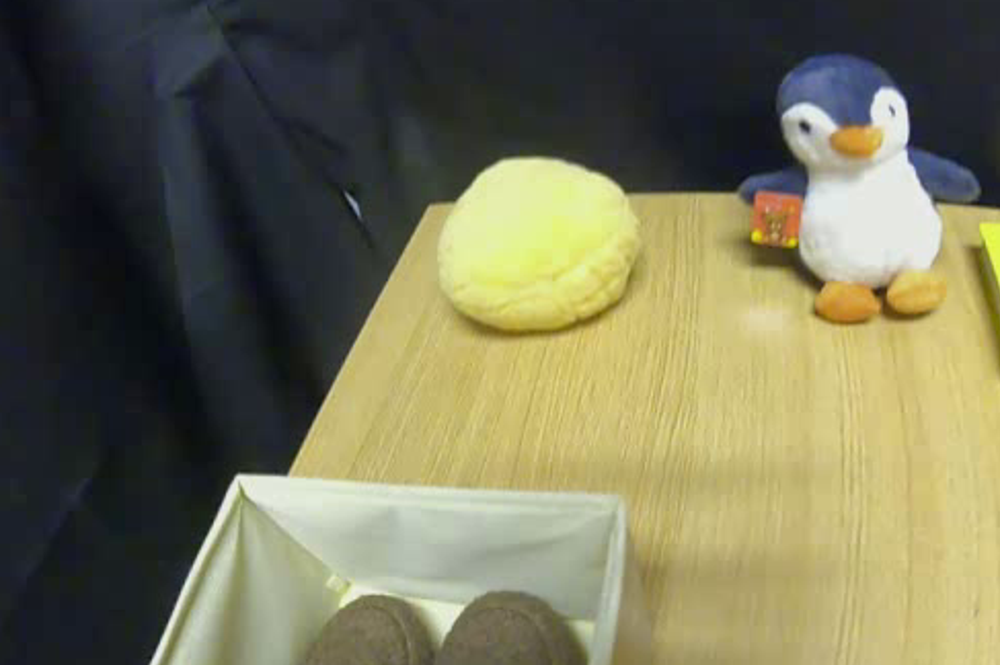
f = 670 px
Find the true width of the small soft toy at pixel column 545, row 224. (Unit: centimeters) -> roughly 15.6 centimeters
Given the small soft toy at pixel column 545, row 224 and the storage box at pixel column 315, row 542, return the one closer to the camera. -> the storage box
